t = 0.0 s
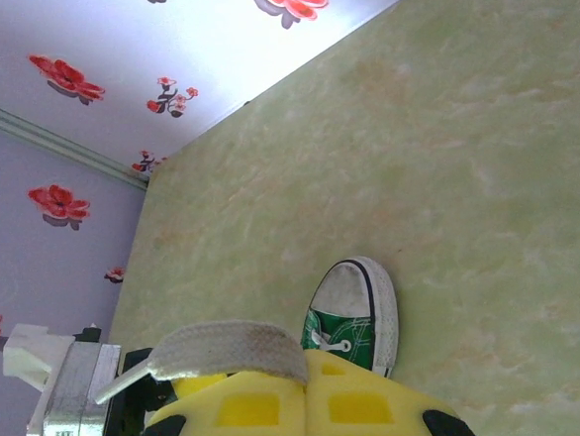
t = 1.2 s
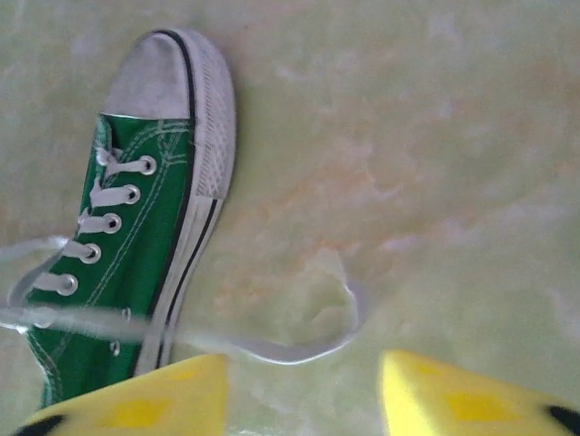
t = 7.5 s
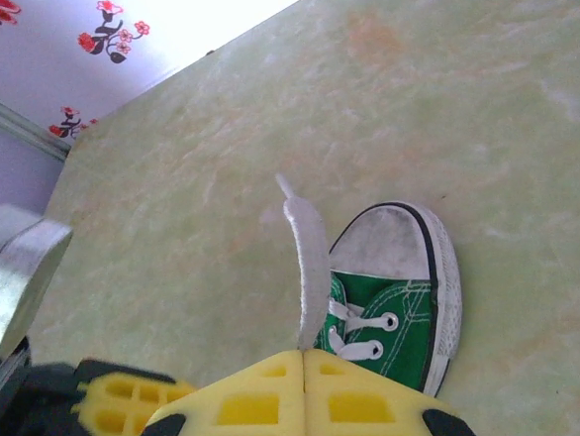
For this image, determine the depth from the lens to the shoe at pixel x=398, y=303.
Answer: About 8.0 inches
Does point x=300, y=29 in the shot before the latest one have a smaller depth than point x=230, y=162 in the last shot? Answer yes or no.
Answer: Yes
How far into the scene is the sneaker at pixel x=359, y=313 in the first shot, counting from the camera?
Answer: About 12.3 inches
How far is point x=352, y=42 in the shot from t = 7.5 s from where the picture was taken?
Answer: About 15.2 inches
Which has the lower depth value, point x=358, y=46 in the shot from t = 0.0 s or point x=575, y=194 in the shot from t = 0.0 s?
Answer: Point x=575, y=194 in the shot from t = 0.0 s
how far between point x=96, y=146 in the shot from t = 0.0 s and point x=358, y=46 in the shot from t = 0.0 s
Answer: About 24.7 inches
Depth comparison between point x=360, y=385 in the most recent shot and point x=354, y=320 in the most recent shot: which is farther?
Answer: Point x=354, y=320 in the most recent shot
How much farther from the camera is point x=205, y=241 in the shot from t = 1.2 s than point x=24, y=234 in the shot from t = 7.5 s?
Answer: 4.0 inches
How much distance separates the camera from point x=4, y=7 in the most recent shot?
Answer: About 20.6 inches
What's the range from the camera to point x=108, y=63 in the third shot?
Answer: About 23.2 inches
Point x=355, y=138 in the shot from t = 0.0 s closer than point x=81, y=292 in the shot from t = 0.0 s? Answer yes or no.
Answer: Yes
